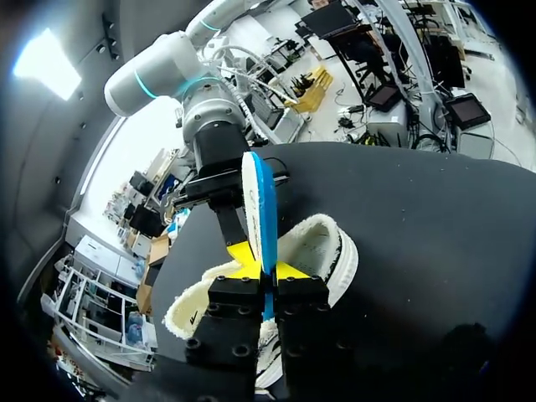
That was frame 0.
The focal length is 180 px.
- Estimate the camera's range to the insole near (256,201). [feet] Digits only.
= 0.3
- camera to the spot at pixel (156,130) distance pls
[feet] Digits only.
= 11.7
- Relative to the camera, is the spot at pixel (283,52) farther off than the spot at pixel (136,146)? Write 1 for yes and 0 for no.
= 1
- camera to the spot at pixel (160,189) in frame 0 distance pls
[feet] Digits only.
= 12.1
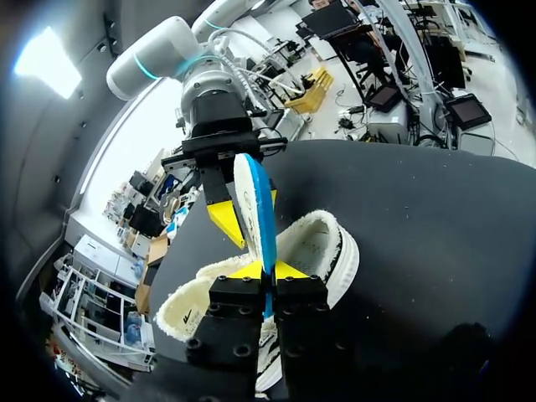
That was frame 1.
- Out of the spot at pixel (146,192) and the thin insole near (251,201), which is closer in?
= thin insole near (251,201)
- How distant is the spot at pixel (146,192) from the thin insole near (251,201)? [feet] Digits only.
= 14.9
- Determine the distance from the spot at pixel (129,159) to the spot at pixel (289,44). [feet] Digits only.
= 20.1
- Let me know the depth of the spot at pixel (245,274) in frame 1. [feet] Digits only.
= 0.3
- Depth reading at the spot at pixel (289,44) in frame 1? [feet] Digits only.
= 14.5
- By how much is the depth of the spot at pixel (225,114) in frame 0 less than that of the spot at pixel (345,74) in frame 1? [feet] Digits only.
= 6.0
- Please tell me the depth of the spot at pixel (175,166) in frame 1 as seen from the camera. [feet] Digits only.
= 0.5
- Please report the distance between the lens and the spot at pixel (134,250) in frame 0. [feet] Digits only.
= 9.2
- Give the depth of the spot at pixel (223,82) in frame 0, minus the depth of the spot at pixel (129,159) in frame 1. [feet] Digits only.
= -10.2
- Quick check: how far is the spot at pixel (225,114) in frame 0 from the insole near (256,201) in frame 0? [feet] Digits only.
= 0.5
